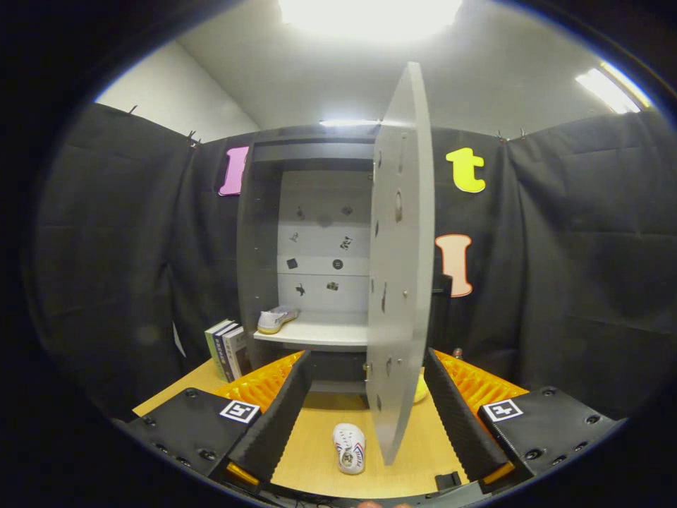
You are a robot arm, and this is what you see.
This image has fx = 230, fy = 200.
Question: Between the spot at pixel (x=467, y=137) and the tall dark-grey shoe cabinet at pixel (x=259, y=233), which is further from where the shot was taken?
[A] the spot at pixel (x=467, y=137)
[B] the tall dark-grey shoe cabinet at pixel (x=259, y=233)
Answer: [A]

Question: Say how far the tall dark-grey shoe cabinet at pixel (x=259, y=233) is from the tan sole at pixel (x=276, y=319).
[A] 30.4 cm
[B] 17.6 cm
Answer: [A]

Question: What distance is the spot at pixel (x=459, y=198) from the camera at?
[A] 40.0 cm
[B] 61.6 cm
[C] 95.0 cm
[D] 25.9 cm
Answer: [C]

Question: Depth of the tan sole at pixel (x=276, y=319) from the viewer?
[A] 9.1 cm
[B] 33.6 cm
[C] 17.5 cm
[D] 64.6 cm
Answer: [D]

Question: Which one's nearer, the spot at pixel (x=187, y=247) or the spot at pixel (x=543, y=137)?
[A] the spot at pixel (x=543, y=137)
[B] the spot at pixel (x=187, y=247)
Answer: [A]

